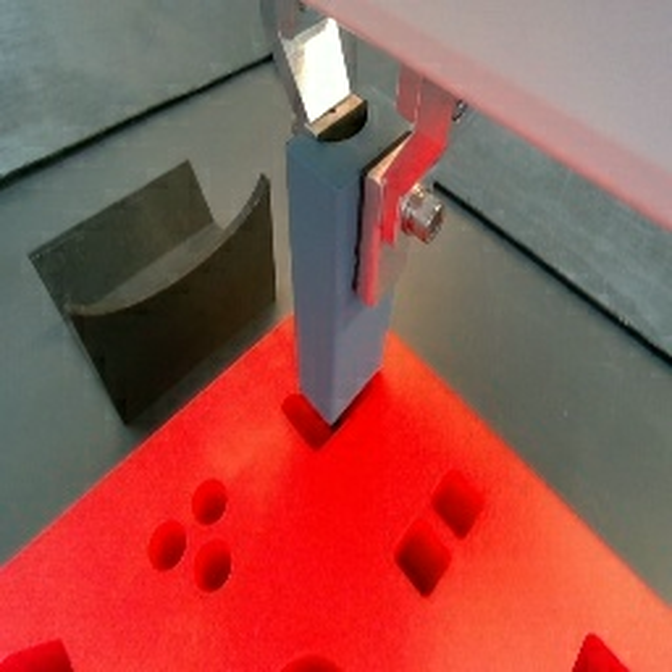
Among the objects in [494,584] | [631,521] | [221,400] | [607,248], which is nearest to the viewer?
[494,584]

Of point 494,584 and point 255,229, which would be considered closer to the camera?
point 494,584

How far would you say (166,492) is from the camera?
174 mm

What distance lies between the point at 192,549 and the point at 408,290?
203 millimetres

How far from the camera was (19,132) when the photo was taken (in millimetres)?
346

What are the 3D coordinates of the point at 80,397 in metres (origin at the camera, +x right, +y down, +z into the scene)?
(-0.153, 0.027, 0.251)

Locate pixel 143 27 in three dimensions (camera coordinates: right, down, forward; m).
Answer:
(-0.175, -0.221, 0.384)

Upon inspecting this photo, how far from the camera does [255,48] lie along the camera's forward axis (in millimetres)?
466

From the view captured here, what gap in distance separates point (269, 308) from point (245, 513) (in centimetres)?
14.3

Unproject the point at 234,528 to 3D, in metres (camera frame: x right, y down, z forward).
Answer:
(-0.038, 0.058, 0.168)

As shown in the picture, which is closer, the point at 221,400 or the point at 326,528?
the point at 326,528

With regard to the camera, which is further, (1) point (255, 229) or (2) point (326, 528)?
(1) point (255, 229)

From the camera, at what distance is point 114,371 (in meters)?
0.22

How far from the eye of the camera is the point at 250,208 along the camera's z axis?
243mm

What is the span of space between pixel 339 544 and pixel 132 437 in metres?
0.14

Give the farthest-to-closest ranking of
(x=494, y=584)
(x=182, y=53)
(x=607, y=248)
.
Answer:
(x=182, y=53) → (x=607, y=248) → (x=494, y=584)

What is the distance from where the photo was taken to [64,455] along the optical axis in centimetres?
23.2

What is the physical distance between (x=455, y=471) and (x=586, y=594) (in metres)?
0.06

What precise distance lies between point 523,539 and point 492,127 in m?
0.27

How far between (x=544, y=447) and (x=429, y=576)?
11.3 centimetres

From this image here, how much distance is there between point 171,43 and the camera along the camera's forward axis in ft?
1.33

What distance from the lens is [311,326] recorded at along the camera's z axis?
160 mm

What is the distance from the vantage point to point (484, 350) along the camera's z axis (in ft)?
0.92
